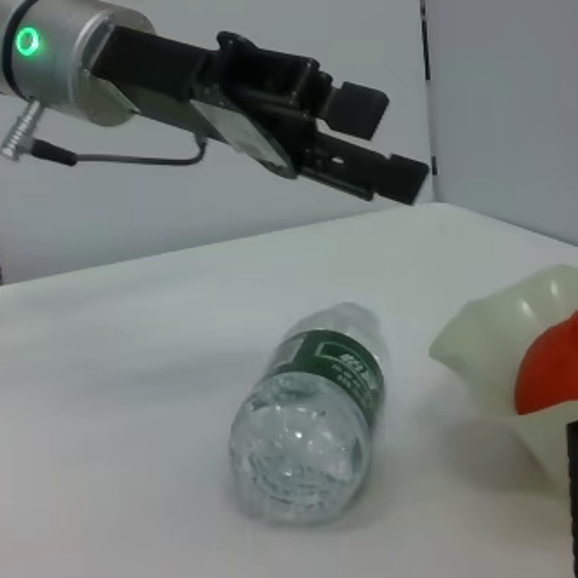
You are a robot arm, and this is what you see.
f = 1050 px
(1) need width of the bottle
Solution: 2.3 inches
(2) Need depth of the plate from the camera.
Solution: 20.3 inches
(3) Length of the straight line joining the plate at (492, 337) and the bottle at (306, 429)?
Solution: 4.9 inches
